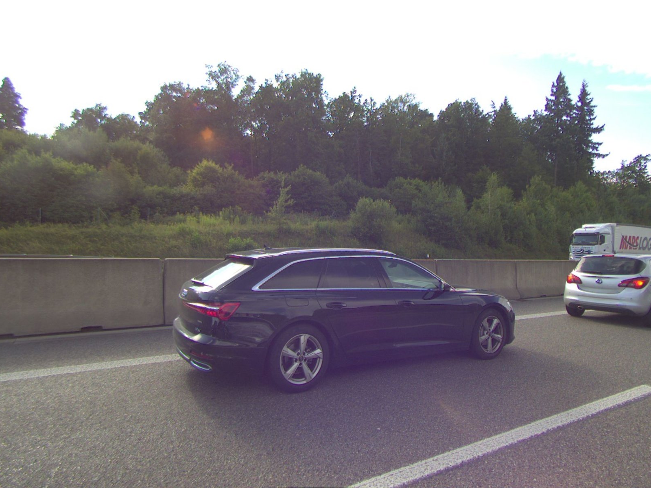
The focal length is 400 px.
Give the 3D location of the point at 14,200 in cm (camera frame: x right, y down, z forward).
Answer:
(-2302, -307, 2922)

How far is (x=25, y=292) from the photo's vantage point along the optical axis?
6.21 m

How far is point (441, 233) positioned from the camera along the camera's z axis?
42362 mm

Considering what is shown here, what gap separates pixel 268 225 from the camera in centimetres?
3366

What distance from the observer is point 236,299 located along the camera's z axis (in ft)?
12.7

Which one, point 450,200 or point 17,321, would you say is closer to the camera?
point 17,321

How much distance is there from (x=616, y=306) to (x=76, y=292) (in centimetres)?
1022

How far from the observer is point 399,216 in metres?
45.9

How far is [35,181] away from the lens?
3064 cm

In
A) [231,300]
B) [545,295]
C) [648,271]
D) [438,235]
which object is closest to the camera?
[231,300]

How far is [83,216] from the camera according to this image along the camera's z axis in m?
32.0

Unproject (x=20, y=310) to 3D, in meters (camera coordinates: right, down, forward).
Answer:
(-4.78, 1.00, 6.18)

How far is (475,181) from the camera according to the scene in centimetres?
7530

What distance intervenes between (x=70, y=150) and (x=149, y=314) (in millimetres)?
52207

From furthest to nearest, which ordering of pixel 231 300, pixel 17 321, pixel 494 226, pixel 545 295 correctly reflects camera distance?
pixel 494 226 → pixel 545 295 → pixel 17 321 → pixel 231 300

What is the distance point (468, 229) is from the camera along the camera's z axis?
44.2m

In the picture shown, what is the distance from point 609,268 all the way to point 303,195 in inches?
1459

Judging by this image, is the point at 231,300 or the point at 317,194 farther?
the point at 317,194

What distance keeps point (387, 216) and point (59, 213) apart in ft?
90.2

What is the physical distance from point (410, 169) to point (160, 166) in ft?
137

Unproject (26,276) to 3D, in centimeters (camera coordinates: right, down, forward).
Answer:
(-473, 49, 623)

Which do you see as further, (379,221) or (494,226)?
(494,226)

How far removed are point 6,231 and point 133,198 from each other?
45.8 feet
